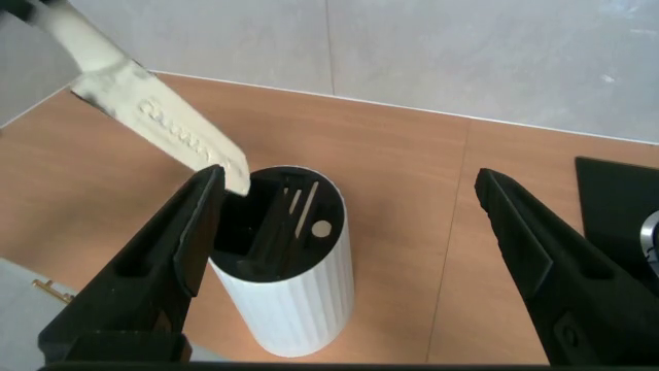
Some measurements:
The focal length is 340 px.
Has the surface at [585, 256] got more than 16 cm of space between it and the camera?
No.
